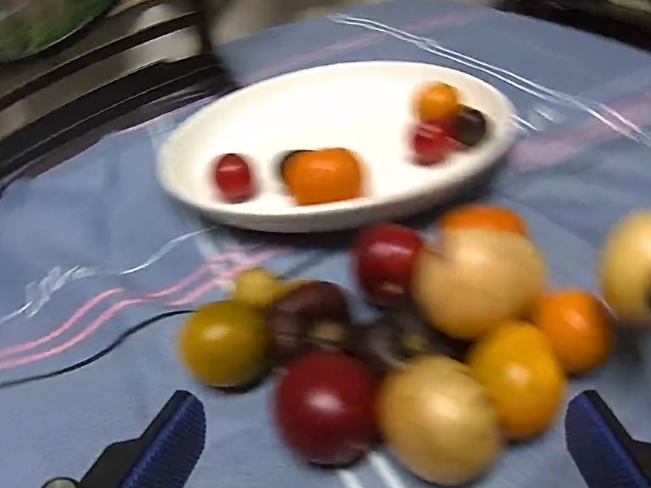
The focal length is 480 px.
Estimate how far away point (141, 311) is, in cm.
23.1
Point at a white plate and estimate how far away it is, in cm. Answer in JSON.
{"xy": [355, 104], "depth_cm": 40.3}
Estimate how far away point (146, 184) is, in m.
0.348
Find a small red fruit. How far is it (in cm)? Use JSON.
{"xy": [326, 393], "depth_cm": 15.4}
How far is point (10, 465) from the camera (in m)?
0.161
